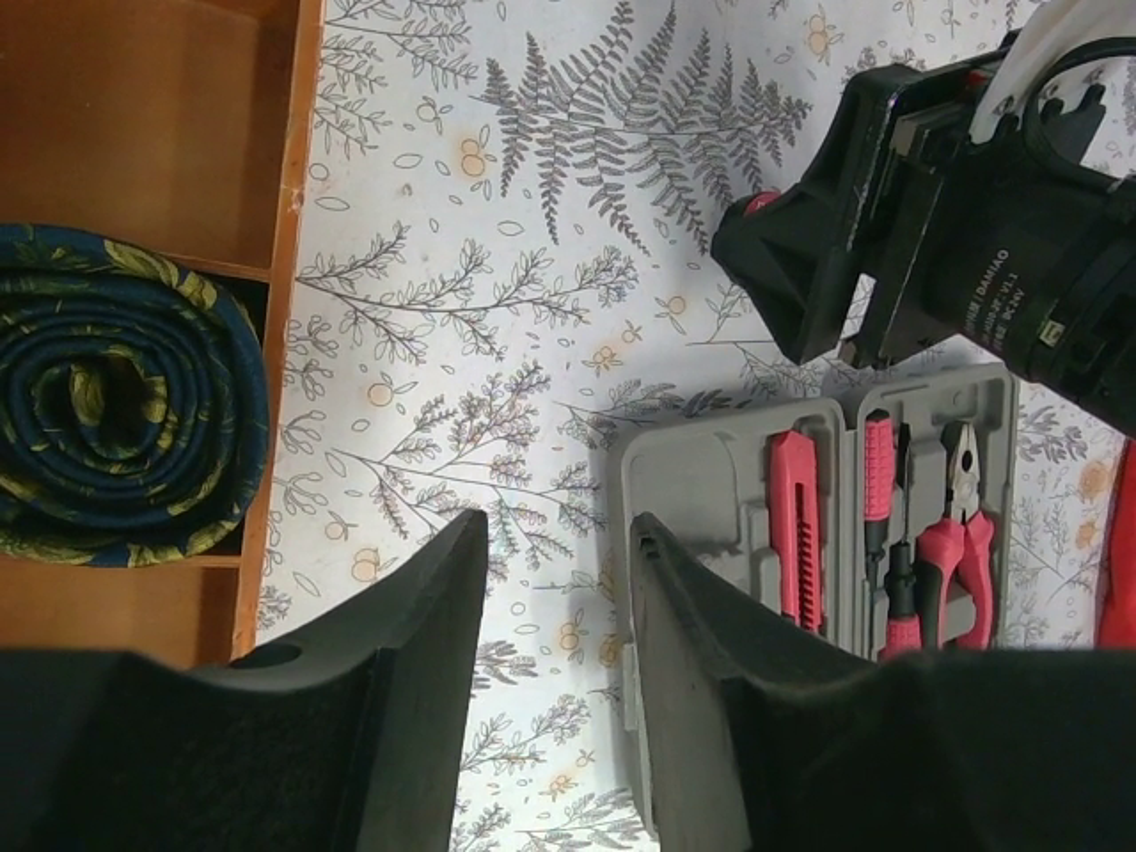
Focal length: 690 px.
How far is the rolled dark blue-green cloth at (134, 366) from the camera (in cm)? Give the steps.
True size ≈ 8.3 cm
Opposite edges: (134, 247), (134, 565)
Apparent size = 565 − 247 = 318 px
Depth = focal length × true size / apparent size = 690 × 8.3 / 318 = 18.0 cm
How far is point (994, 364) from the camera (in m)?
0.37
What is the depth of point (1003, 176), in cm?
19.7
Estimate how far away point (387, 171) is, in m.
0.25
